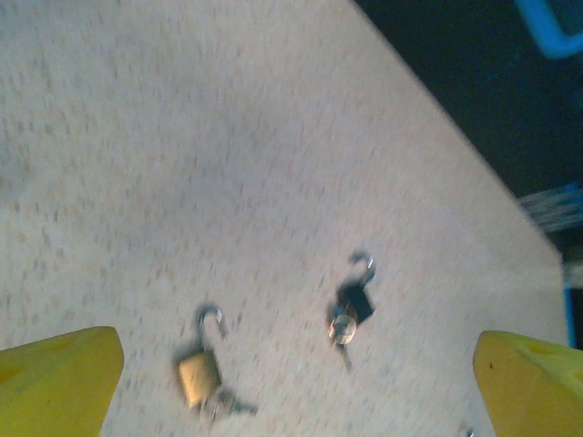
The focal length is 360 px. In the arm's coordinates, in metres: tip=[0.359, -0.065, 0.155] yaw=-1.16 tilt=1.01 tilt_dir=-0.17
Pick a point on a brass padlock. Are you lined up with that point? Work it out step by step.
Brass padlock: pixel (198, 375)
Spot straight below the gripper: (127, 338)
Offset right in the picture ≈ 0.041 m
Offset up in the picture ≈ -0.021 m
Picture right, in the arm's axes = (cos(yaw), sin(yaw)) = (cos(-1.16), sin(-1.16)) = (0.399, -0.917)
Picture up, in the arm's axes = (-sin(yaw), cos(yaw)) = (0.917, 0.399)
Move = offset right × picture right + offset up × picture up = 0.041 × (0.399, -0.917) + (-0.021) × (0.917, 0.399) = (-0.003, -0.046) m
New position = tip + move = (0.359, -0.065) + (-0.003, -0.046) = (0.356, -0.111) m
Distance to move = √((-0.003)² + (-0.046)²) = 0.046 m
Lined up (within 0.02 m)? 0.046 ≥ 0.02, so no
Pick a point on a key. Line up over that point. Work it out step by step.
Key: pixel (228, 405)
Spot straight below the gripper: (127, 338)
Offset right in the picture ≈ 0.067 m
Offset up in the picture ≈ -0.041 m
Picture right, in the arm's axes = (cos(yaw), sin(yaw)) = (cos(-1.16), sin(-1.16)) = (0.399, -0.917)
Picture up, in the arm's axes = (-sin(yaw), cos(yaw)) = (0.917, 0.399)
Move = offset right × picture right + offset up × picture up = 0.067 × (0.399, -0.917) + (-0.041) × (0.917, 0.399) = (-0.011, -0.078) m
New position = tip + move = (0.359, -0.065) + (-0.011, -0.078) = (0.348, -0.143) m
Distance to move = √((-0.011)² + (-0.078)²) = 0.079 m
Already lined up (within 0.02 m)? 0.079 ≥ 0.02, so no
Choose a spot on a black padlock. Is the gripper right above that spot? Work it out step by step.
Black padlock: pixel (353, 300)
Spot straight below the gripper: (127, 338)
Offset right in the picture ≈ 0.177 m
Offset up in the picture ≈ 0.031 m
Picture right, in the arm's axes = (cos(yaw), sin(yaw)) = (cos(-1.16), sin(-1.16)) = (0.399, -0.917)
Picture up, in the arm's axes = (-sin(yaw), cos(yaw)) = (0.917, 0.399)
Move = offset right × picture right + offset up × picture up = 0.177 × (0.399, -0.917) + 0.031 × (0.917, 0.399) = (0.099, -0.150) m
New position = tip + move = (0.359, -0.065) + (0.099, -0.150) = (0.458, -0.215) m
Distance to move = √(0.099² + (-0.150)²) = 0.180 m
Lined up (within 0.02 m)? 0.180 ≥ 0.02, so no
